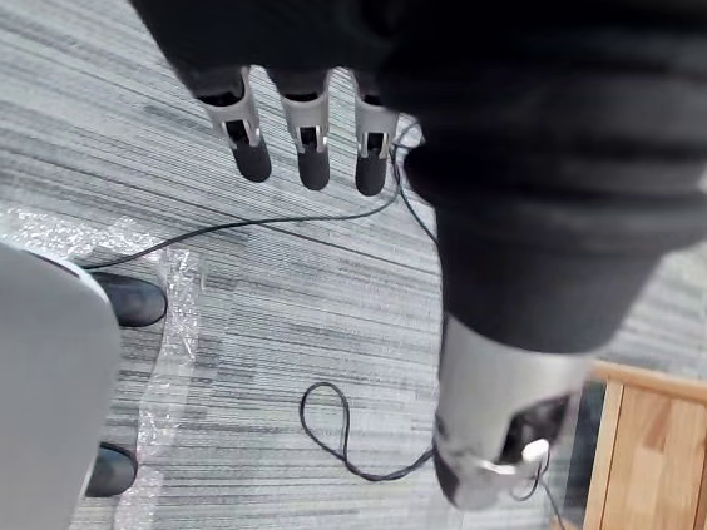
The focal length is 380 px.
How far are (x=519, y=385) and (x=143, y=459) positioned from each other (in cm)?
63.5

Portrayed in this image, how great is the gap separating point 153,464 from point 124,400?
104 millimetres

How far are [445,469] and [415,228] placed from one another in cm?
66.1

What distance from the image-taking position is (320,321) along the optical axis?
0.654 meters

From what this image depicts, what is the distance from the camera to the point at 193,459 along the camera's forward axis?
57.0cm

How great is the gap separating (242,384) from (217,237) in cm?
23.4

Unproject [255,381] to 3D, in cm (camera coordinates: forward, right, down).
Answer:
(60.7, -15.8, 18.7)

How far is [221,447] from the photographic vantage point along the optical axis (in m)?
0.587

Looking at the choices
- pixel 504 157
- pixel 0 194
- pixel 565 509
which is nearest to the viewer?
pixel 504 157

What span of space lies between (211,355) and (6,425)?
17.68 inches

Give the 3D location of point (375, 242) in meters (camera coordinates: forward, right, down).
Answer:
(0.701, 0.040, -0.041)

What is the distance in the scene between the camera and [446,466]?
90mm

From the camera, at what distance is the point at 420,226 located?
744mm

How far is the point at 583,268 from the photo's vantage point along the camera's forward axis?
0.175 ft

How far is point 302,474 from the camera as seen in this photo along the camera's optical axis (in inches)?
25.27

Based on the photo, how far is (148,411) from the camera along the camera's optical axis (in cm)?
54.6

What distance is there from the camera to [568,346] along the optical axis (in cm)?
6.2

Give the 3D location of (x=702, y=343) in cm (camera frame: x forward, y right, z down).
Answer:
(126.5, 115.1, 26.1)

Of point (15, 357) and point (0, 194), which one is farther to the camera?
point (0, 194)

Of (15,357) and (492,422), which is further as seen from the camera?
(15,357)

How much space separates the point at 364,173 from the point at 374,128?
3.2 centimetres

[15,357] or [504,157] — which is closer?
[504,157]

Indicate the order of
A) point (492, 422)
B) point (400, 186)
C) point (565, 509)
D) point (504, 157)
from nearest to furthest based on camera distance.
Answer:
point (504, 157), point (492, 422), point (400, 186), point (565, 509)
